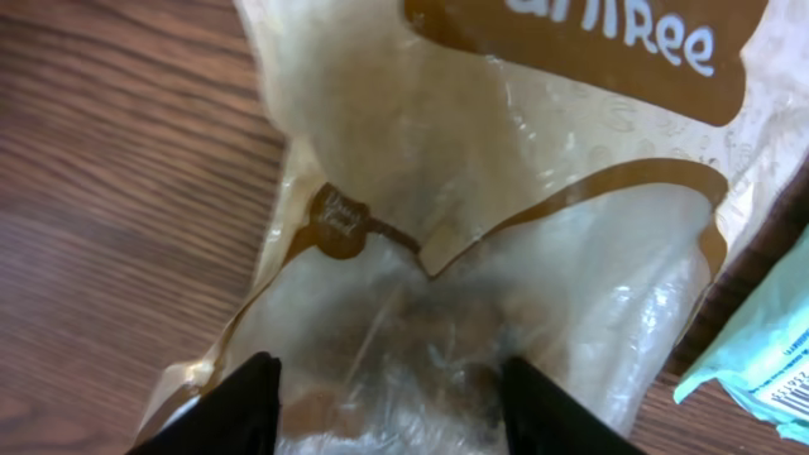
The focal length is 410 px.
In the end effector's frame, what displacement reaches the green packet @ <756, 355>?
8.7 centimetres to the right / 0.1 centimetres up / 0.6 centimetres forward
